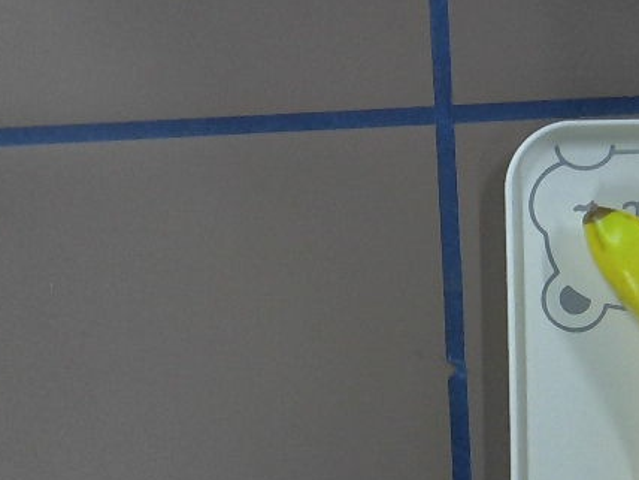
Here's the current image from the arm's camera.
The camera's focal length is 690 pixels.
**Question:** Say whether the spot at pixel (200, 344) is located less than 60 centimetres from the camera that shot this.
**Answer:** Yep

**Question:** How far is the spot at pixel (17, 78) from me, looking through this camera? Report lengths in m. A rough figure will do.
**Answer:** Roughly 0.37 metres

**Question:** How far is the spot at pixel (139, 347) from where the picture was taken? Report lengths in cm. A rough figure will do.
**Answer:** Roughly 37 centimetres

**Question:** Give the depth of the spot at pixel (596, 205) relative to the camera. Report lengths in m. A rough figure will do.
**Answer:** Roughly 0.36 metres

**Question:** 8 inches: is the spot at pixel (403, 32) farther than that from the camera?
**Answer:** Yep

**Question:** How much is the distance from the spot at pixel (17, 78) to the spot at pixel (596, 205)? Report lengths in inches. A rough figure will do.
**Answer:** Roughly 12 inches

